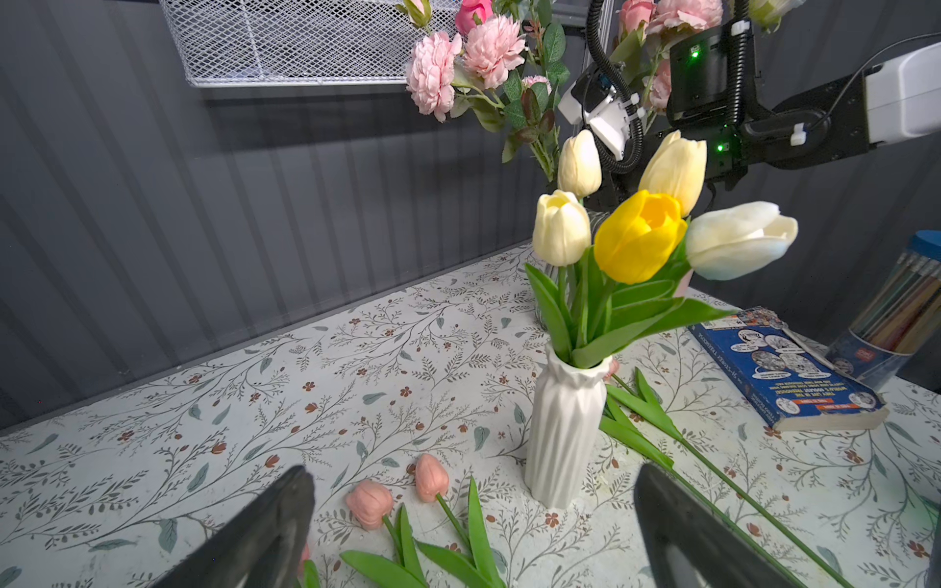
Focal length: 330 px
Query: From what you can see on screen, is the yellow tulip near (642,233) up or down from the pink tulip near (370,497)? Format: JSON
Result: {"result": "up"}
Query: which direction does the yellow tulip near (642,233) need to be dragged to reach the pink tulip near (370,497), right or left? Format: JSON
Result: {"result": "left"}
Query: Keeping the white ceramic vase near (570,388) where it is, which way must the pink tulip near (370,497) be moved to reach it, right or left? Format: JSON
Result: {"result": "right"}
Query: If the gripper were moved 30 cm forward, would its fingertips stop short of the pink tulip near (370,497)? Format: JSON
Result: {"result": false}
